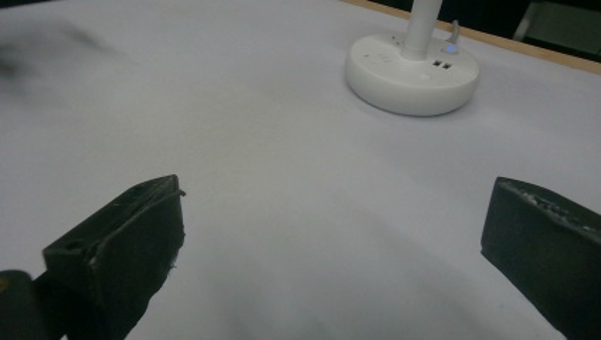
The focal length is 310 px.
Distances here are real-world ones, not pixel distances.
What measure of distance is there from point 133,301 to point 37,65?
362 millimetres

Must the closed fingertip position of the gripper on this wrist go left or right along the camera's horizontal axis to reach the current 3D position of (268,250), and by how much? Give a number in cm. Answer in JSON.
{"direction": "left", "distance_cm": 2.6}

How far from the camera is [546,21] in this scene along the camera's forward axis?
1.447m

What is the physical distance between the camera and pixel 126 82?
29.0 cm

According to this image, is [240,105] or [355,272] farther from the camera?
[240,105]

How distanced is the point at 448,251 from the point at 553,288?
0.106 m

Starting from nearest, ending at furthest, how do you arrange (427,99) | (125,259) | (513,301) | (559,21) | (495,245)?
(125,259) → (495,245) → (513,301) → (427,99) → (559,21)

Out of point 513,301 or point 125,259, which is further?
point 513,301

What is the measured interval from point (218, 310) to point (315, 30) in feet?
1.171

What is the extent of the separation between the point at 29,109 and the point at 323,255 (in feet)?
0.890

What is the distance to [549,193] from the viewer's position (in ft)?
0.242

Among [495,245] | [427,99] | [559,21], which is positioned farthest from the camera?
[559,21]

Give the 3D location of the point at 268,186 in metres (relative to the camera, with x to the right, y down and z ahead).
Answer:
(-0.020, 0.011, 0.200)

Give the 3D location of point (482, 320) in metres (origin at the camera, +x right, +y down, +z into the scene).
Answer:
(0.085, 0.070, 0.142)

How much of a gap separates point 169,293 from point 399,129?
7.77 inches

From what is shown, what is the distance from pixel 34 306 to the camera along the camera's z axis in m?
0.048

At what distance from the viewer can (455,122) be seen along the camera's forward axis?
257 mm

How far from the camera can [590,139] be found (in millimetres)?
245

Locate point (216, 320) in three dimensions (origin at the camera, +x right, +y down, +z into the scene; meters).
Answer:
(-0.038, 0.069, 0.140)

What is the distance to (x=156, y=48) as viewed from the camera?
34.4 centimetres

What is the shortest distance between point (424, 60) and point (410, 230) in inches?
6.65

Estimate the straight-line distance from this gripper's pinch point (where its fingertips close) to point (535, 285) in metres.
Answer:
0.065

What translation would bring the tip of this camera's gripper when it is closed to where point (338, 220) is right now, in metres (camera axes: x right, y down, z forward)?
(0.014, 0.023, 0.070)

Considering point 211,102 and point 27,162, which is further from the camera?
point 211,102

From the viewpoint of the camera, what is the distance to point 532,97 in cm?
29.3

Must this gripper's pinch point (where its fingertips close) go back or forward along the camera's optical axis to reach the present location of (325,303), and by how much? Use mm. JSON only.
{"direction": "forward", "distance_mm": 34}

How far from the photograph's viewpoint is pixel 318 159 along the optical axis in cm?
22.0
